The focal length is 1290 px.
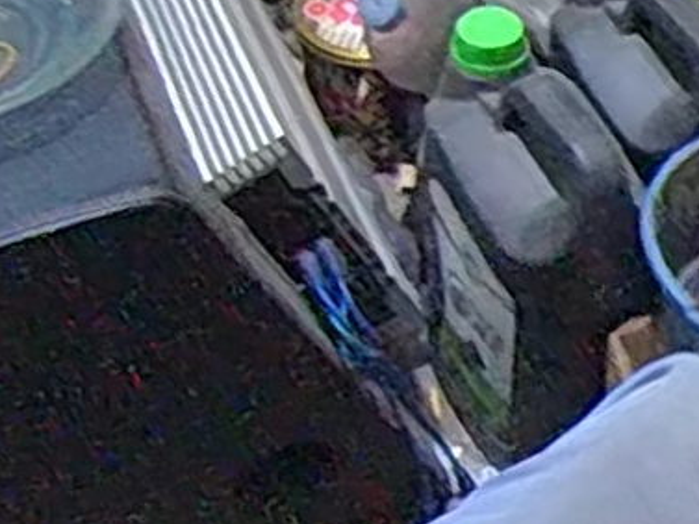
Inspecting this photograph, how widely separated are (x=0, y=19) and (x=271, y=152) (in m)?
0.197

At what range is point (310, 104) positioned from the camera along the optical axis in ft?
4.045

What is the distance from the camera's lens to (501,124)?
2.806ft

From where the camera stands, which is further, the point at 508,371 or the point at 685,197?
the point at 508,371

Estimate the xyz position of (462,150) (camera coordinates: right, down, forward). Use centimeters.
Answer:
(7.6, -7.5, 86.5)

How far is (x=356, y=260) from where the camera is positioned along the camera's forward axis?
879 mm

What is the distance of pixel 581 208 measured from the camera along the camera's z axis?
81.7cm

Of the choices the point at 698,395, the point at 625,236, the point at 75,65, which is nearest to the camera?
the point at 698,395

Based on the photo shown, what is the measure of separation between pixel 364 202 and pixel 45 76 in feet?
1.642

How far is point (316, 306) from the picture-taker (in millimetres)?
858

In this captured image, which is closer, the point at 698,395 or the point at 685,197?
the point at 698,395

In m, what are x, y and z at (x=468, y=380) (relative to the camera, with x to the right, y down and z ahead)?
(0.089, 0.089, 0.976)

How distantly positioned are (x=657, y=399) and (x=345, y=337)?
0.411 m

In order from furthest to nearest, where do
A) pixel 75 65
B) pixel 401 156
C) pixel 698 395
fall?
1. pixel 401 156
2. pixel 75 65
3. pixel 698 395

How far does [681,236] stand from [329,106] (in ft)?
1.450

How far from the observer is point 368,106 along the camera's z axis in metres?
1.189

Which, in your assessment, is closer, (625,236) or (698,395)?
(698,395)

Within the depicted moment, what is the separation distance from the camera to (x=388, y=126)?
1196 millimetres

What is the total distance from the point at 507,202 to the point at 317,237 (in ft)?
0.414

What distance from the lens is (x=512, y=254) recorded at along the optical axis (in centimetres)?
84.1

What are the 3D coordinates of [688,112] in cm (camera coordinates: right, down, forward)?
(23.1, -10.2, 87.6)

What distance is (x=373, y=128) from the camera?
1.201m
